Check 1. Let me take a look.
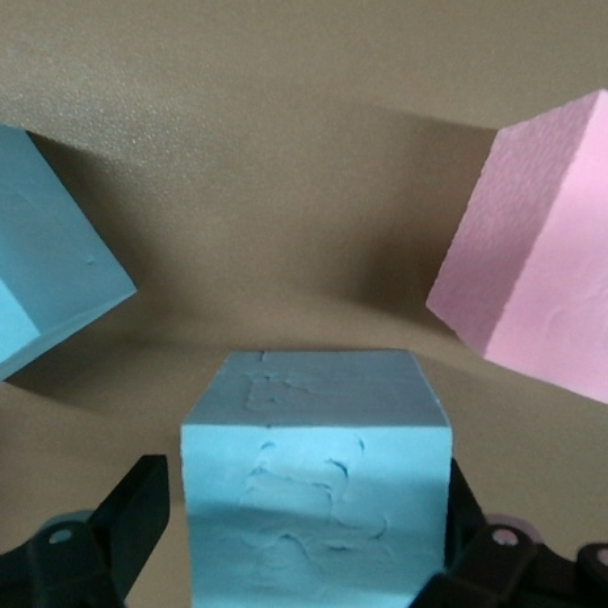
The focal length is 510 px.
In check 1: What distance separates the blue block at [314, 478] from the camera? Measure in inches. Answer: Depth: 4.4 inches.
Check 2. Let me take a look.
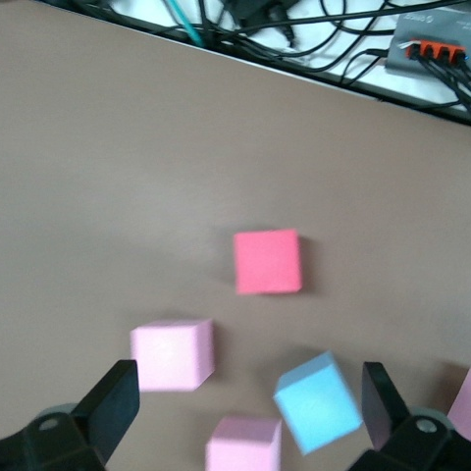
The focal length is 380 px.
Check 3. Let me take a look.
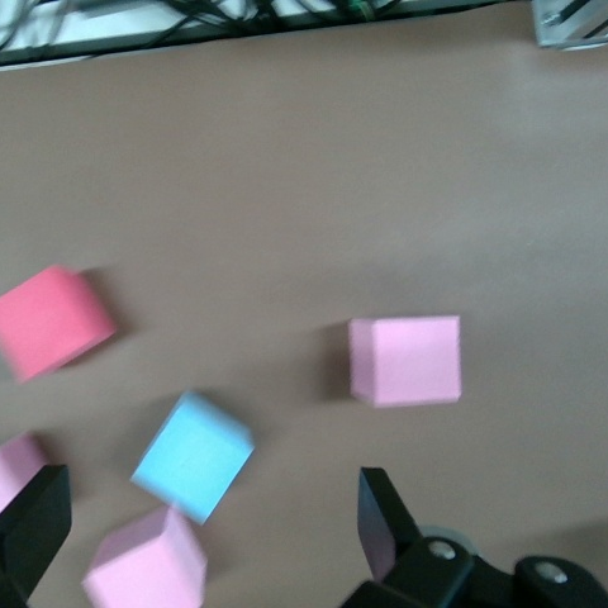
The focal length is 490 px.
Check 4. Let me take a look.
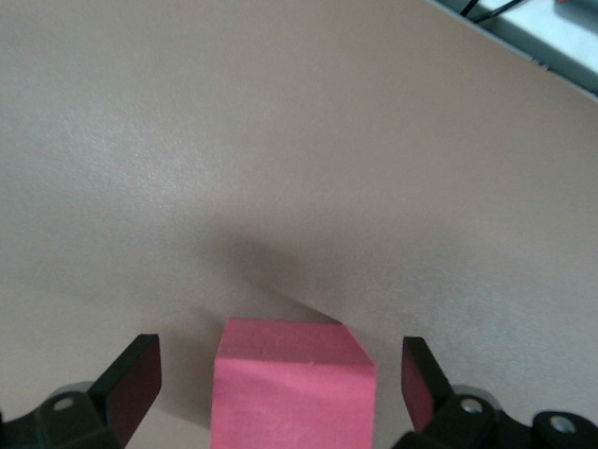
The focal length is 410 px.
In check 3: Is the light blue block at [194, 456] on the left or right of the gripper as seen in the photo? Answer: Left, as far as I can tell.
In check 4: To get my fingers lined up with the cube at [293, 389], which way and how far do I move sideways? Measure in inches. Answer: 0.2 inches right to line up with the cube at [293, 389].
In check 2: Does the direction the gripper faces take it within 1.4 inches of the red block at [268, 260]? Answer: Yes
